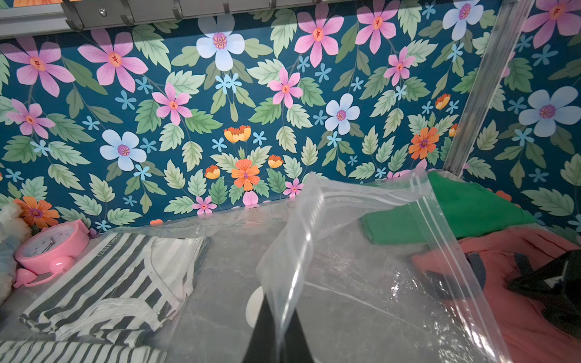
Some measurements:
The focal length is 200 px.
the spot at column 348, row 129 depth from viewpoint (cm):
49.0
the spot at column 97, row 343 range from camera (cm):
29.5
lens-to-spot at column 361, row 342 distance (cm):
26.7
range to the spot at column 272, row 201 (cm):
54.1
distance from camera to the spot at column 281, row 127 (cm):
46.6
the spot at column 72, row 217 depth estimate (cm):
47.9
